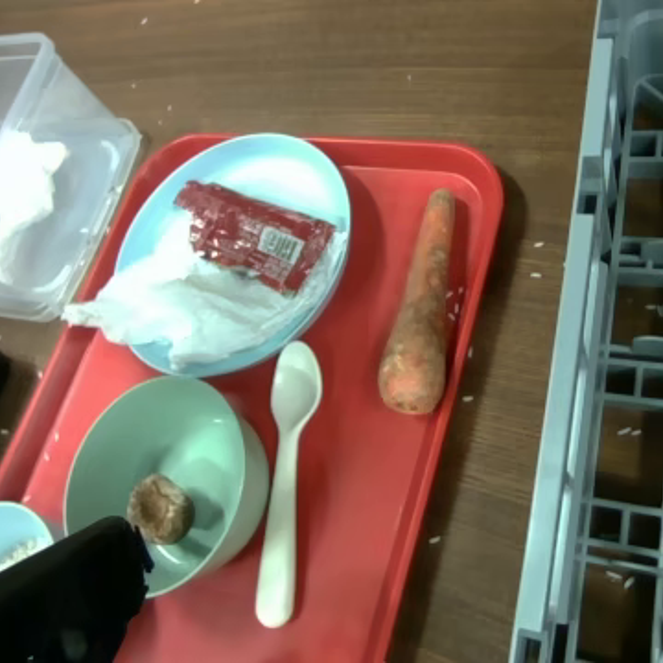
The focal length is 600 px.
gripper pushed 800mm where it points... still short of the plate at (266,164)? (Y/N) N.
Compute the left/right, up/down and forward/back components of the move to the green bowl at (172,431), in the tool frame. Left by 156mm / down by 139mm / forward by 236mm.
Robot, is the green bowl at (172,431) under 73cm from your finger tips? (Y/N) Y.
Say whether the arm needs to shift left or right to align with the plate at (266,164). Left.
